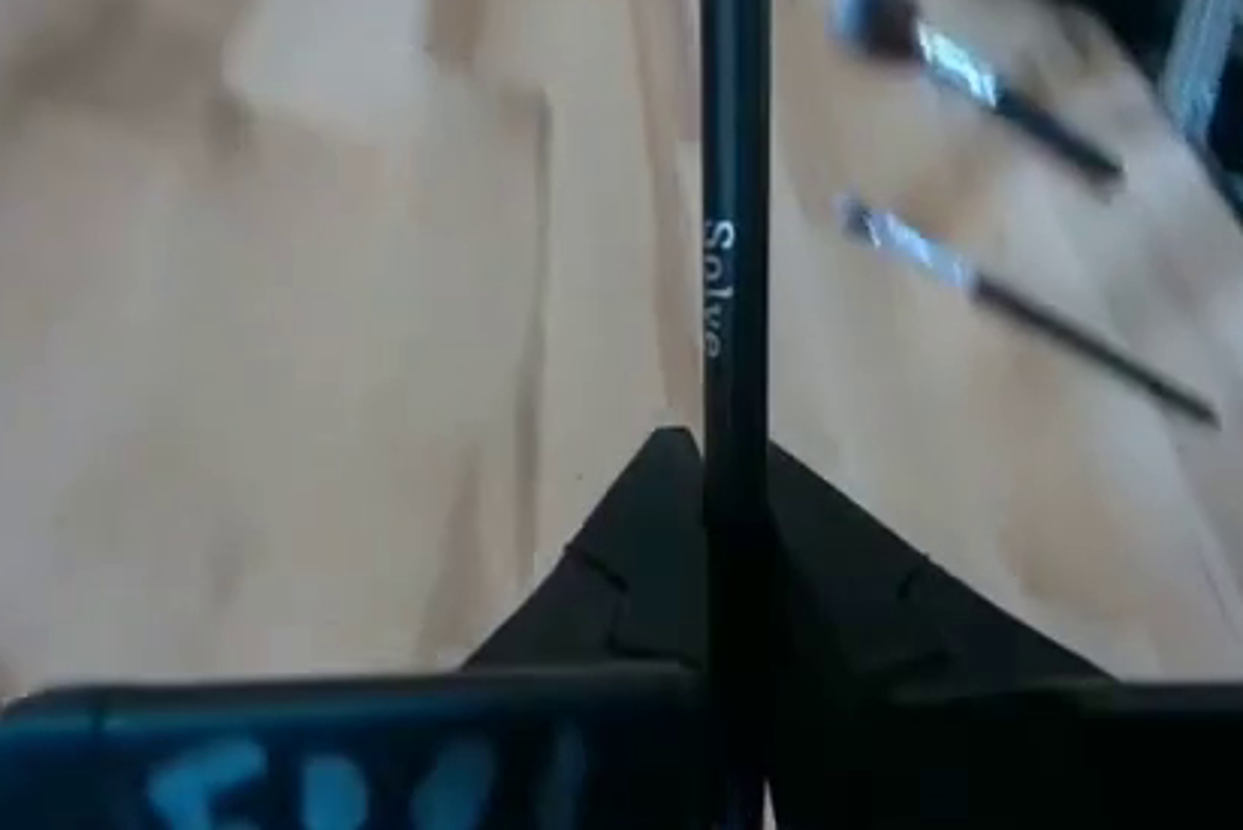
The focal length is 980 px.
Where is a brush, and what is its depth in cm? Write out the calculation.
Location: (867, 224)
Edges: (837, 206), (1218, 415)
Size in pixels = sqrt((1218 - 837)^2 + (415 - 206)^2) = 435 px
Real size ≈ 15.8 cm
Distance from the camera = focal length * real size / size in pixels = 980 * 15.8 / 435 = 35.6 cm
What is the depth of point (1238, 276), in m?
0.44
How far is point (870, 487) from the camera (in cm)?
24.8
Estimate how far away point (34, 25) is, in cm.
23.1
